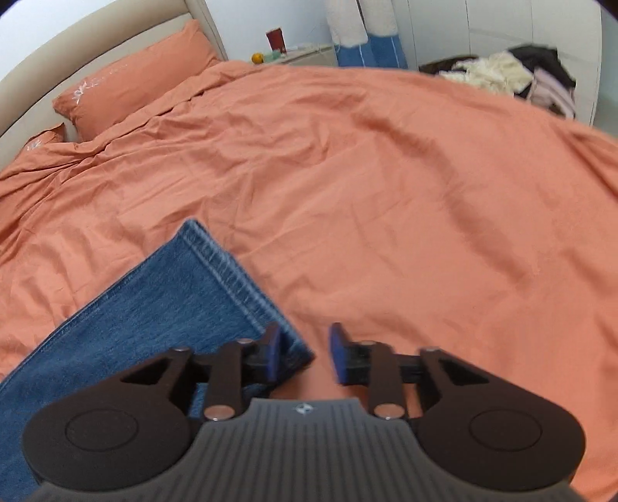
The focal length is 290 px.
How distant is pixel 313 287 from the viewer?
0.188 meters

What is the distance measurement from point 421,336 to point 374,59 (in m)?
1.615

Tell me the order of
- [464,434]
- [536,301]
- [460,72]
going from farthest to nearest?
[460,72]
[536,301]
[464,434]

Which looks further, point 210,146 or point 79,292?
point 210,146

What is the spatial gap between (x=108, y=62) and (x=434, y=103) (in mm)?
1303

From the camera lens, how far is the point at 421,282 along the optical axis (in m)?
0.163

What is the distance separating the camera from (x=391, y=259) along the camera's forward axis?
7.23 inches

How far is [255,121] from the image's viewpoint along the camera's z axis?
369 mm

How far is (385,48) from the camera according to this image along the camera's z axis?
1.243m

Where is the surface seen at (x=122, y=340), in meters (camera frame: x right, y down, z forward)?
(-0.153, 0.066, 0.190)

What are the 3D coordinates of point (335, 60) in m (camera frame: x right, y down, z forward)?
(0.123, -1.033, 1.236)

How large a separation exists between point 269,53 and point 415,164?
1366 millimetres

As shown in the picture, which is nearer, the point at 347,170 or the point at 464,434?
the point at 464,434

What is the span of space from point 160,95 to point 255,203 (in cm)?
89.1

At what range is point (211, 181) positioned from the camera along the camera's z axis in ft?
1.003

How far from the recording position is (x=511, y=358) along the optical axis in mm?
116

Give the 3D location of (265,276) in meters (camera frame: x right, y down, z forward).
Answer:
(-0.034, 0.012, 0.208)

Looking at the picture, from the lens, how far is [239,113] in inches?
15.73

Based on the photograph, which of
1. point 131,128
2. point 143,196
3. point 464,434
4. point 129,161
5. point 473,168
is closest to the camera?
point 464,434

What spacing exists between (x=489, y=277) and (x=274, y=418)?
0.152 m

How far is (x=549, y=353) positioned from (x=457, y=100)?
34.3 cm

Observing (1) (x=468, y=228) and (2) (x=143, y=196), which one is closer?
(1) (x=468, y=228)

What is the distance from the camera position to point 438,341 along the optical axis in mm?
136
